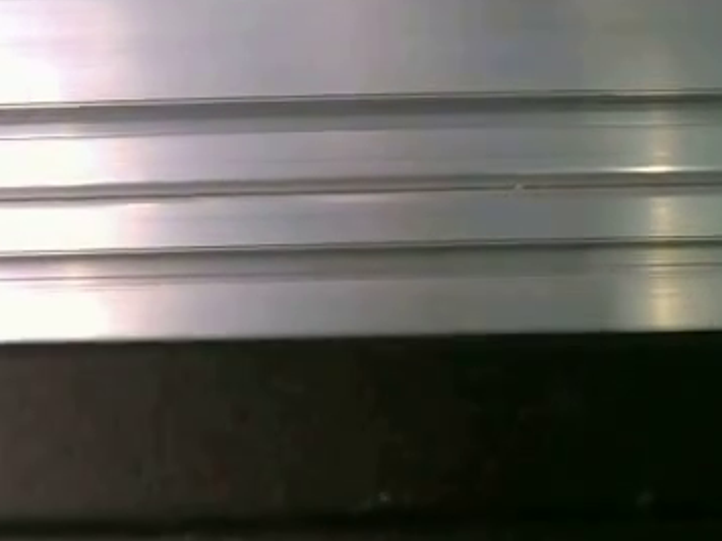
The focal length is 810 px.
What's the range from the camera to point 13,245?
Approx. 8.7 inches.

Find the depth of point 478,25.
Approx. 8.8 inches.

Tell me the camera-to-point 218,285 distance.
Approx. 8.7 inches.

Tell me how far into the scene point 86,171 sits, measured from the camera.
Approx. 8.8 inches.

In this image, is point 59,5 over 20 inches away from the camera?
Nope.

